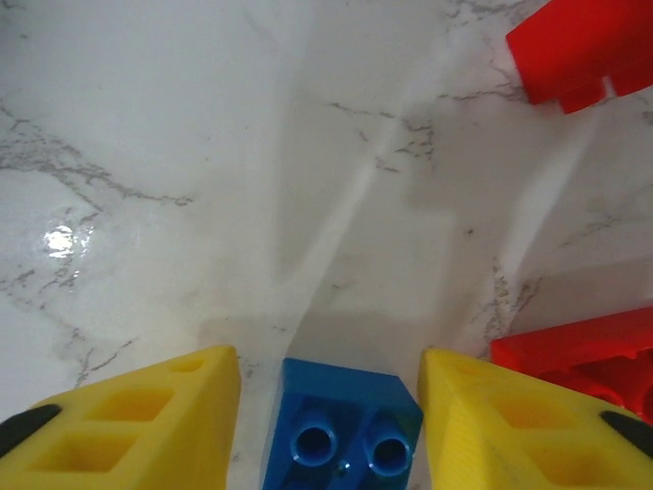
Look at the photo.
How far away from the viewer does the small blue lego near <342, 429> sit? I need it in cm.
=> It's 8.4 centimetres away.
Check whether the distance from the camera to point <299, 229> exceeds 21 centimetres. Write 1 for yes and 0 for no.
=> 0
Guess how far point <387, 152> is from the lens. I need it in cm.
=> The camera is 10.0 centimetres from point <387, 152>.
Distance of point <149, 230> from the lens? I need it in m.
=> Approximately 0.096 metres.
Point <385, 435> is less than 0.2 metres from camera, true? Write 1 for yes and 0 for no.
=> 1
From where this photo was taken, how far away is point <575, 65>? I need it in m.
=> Its depth is about 0.085 metres.
